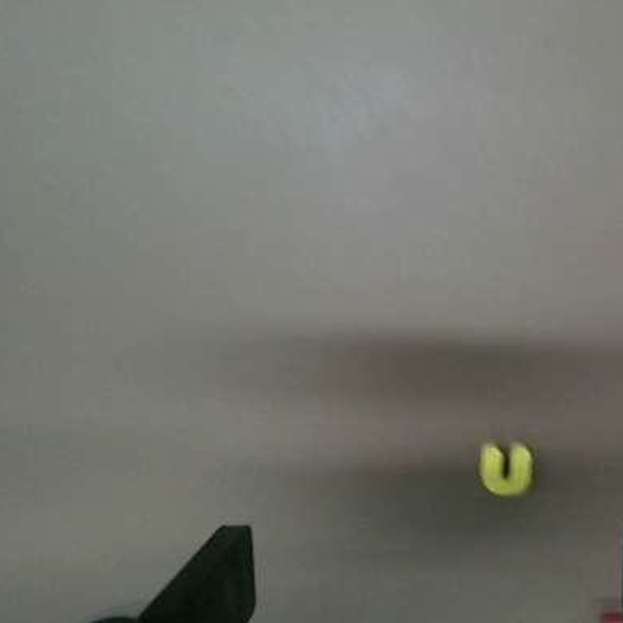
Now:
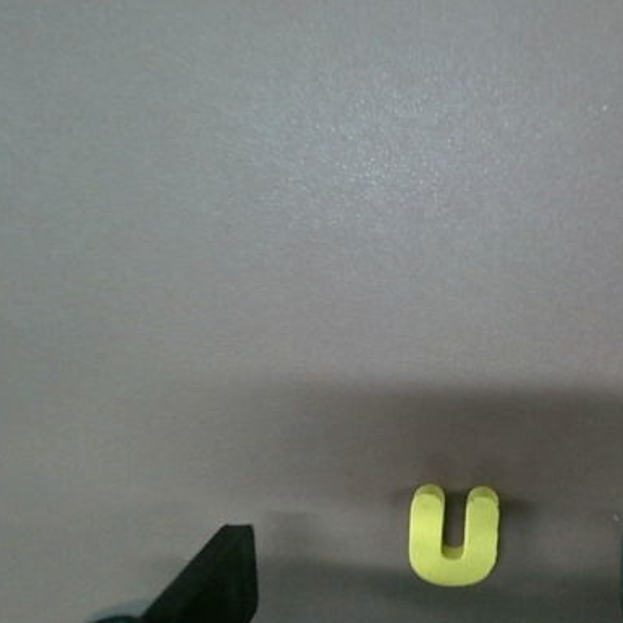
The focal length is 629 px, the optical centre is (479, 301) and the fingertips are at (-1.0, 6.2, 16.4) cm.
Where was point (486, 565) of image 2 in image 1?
[525, 484]
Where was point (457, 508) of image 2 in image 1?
[506, 454]
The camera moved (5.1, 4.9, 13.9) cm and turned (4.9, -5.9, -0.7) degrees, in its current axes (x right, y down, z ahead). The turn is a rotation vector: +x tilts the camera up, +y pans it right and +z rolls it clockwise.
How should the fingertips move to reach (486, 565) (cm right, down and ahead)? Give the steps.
In image 1: (525, 484)
Lens distortion: small
Corrected for the turn = (525, 484) rotated by (-4.9, 5.9, 0.7) degrees = (591, 548)
Shift in x = 591 − 486 = 105 px
Pixels from centre = 591 − 479 = 112 px
Depth = (focal length × move right − pixels from centre × move ahead) / shift = (629 × 5.1 − 112 × 13.9) / 105 = (3207.9 − 1556.8) / 105 = 1651.1 / 105 = 15.7 cm
Right of the camera = (x − centre x) × depth / focal length = (486 − 479) × 15.7 / 629 = 0.2 cm
Down from the camera = (y − centre y) × depth / focal length = (565 − 301) × 15.7 / 629 = 6.6 cm
From the fingertips = (right, down, depth) − fingertips = (0.2, 6.6, 15.7) − (-1.0, 6.2, 16.4) = (1.2, 0.4, -0.7) cm
Between the fingers? yes
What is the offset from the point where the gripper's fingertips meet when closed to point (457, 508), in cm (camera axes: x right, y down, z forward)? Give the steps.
In image 1: (506, 454)
Lens distortion: small
Corrected for the turn = (506, 454) rotated by (-4.9, 5.9, 0.7) degrees = (571, 515)
Shift in x = 571 − 457 = 114 px
Pixels from centre = 571 − 479 = 92 px
Depth = (focal length × move right − pixels from centre × move ahead) / shift = (629 × 5.1 − 92 × 13.9) / 114 = (3207.9 − 1278.8) / 114 = 1929.1 / 114 = 16.9 cm
Right of the camera = (x − centre x) × depth / focal length = (457 − 479) × 16.9 / 629 = -0.6 cm
Down from the camera = (y − centre y) × depth / focal length = (508 − 301) × 16.9 / 629 = 5.6 cm
From the fingertips = (right, down, depth) − fingertips = (-0.6, 5.6, 16.9) − (-1.0, 6.2, 16.4) = (0.4, -0.6, 0.5) cm
Between the fingers? maybe
